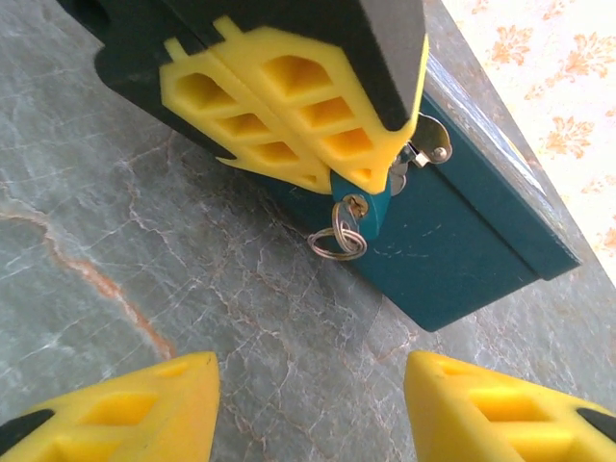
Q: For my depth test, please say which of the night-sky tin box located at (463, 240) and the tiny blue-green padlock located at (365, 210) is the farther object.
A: The night-sky tin box.
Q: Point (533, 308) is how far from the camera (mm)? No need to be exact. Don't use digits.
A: Three hundred twenty-four millimetres.
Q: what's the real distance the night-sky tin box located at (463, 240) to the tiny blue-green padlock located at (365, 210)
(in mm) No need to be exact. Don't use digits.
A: Sixty-six millimetres.
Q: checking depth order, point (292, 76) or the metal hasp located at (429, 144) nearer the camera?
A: Point (292, 76).
